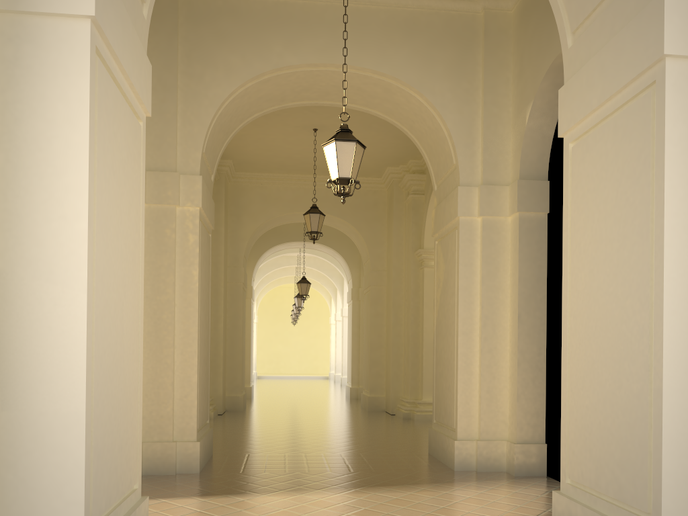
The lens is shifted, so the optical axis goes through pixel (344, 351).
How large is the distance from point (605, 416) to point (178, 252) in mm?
5730

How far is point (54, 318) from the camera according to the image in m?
3.43

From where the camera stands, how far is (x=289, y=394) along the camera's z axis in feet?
77.1

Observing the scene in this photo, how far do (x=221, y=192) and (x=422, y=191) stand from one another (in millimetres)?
5217

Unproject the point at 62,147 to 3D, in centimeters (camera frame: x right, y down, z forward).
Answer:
(-165, -119, 344)

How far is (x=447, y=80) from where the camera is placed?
27.2ft

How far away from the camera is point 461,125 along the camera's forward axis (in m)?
8.31

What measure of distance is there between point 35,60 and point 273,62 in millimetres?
5203

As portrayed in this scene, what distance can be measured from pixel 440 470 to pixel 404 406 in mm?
6911

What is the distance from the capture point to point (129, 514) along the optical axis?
14.2ft

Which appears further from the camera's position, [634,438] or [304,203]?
[304,203]

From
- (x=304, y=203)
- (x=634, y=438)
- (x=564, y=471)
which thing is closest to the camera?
(x=634, y=438)

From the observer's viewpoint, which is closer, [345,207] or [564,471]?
[564,471]

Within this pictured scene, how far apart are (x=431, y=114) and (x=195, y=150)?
133 inches

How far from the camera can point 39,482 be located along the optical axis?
342 centimetres

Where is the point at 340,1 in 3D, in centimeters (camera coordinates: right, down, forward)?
(-5, -483, 812)

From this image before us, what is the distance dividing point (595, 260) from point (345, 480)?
4.24 metres

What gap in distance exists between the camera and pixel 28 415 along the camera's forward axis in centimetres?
342

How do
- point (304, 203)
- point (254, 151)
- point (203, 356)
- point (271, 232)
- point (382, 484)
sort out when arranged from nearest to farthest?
point (382, 484) < point (203, 356) < point (254, 151) < point (304, 203) < point (271, 232)

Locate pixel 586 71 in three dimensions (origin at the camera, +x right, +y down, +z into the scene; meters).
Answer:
(1.96, -2.27, 4.76)

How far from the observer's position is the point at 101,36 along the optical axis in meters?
3.65

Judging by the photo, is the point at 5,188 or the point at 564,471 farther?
the point at 564,471

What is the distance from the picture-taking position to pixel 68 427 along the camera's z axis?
344 cm
